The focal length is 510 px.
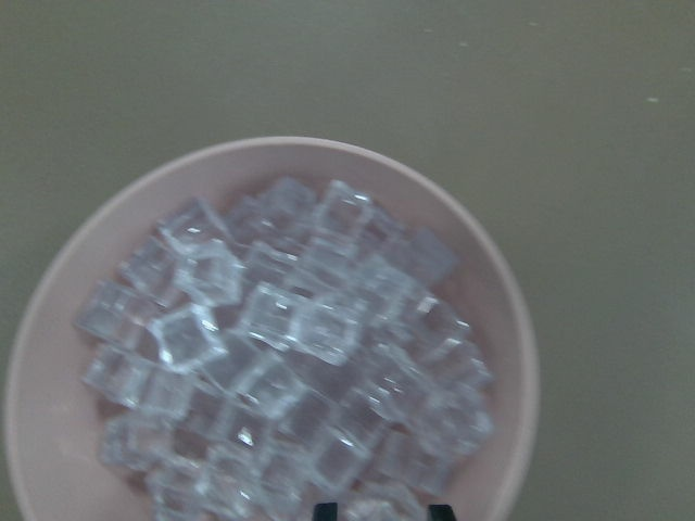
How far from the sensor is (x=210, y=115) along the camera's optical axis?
0.317m

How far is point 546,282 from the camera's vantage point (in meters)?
0.298

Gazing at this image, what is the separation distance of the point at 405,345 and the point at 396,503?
66mm

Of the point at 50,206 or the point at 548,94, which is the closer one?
the point at 50,206

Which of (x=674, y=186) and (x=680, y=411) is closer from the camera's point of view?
(x=680, y=411)

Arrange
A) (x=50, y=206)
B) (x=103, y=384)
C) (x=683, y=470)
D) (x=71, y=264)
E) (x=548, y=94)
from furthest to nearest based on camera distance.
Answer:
1. (x=548, y=94)
2. (x=50, y=206)
3. (x=683, y=470)
4. (x=103, y=384)
5. (x=71, y=264)

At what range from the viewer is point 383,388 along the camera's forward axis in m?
0.222

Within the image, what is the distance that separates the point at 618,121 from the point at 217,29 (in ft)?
0.869

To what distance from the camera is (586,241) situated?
0.995 feet

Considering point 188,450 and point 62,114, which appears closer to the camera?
point 188,450

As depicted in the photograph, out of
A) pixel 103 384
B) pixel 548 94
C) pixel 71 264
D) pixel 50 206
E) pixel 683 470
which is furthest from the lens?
pixel 548 94

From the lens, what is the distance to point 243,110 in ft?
1.046

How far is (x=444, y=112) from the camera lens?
0.320 metres

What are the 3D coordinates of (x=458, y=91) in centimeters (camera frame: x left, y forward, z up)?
(-7.1, 32.3, 11.0)

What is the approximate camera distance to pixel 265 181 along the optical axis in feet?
0.760

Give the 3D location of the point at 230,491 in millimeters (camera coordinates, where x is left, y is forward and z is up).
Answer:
(51, 219, -99)

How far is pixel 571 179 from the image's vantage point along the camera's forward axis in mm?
312

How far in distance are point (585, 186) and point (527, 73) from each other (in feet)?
0.272

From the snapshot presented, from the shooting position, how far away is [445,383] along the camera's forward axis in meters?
0.216

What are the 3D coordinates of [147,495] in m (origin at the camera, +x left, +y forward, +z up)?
(0.088, 0.222, -0.102)

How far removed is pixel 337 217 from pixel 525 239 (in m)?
0.134

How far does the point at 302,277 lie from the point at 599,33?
268 mm

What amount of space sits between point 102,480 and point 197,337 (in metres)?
0.072
